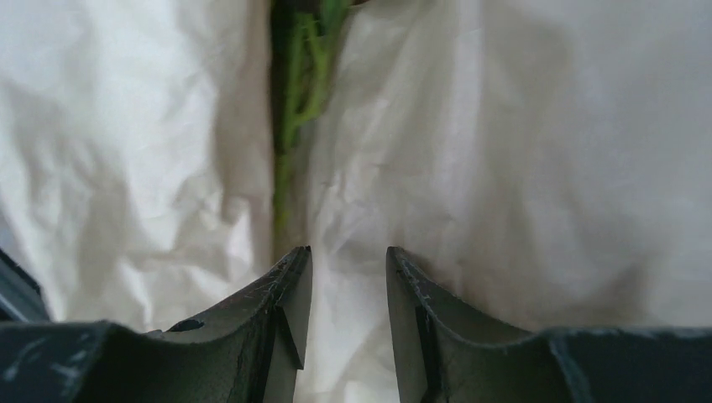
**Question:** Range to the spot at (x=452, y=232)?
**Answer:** 14.3 cm

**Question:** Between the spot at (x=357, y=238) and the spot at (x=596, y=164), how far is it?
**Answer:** 8.9 cm

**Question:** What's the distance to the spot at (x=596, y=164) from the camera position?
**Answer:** 11.6 cm

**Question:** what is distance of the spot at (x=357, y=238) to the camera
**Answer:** 15.2 cm

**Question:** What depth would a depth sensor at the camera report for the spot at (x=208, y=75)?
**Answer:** 10.5 cm

